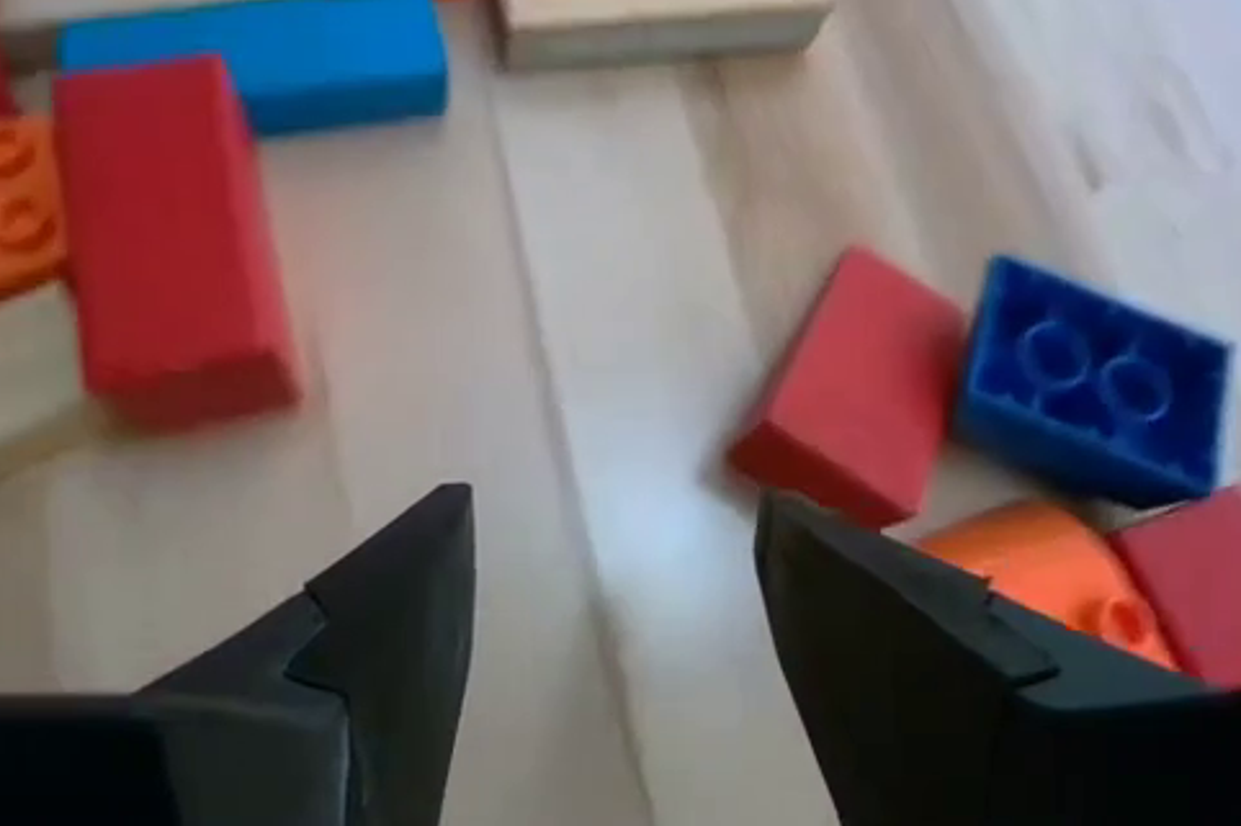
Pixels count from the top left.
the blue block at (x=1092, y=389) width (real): 48mm
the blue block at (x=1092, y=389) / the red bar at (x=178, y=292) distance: 162mm
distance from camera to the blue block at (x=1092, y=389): 153mm
